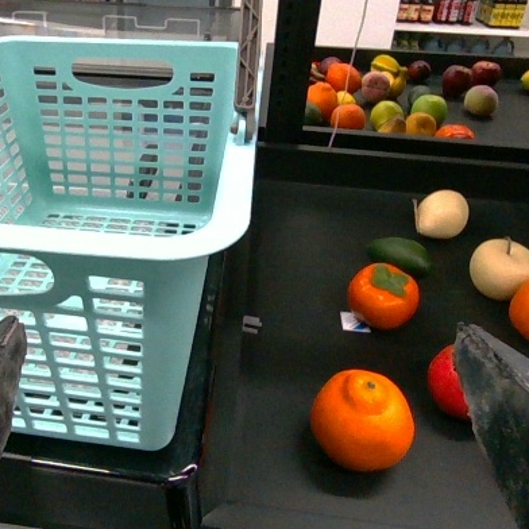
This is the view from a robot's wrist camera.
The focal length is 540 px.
how far should the hand go to the side and up or down to be in front of the orange at (362,419) right by 142 mm, down by 311 mm
Still short of the orange at (362,419) after the jaws advance 400 mm straight ahead? Answer yes or no. no
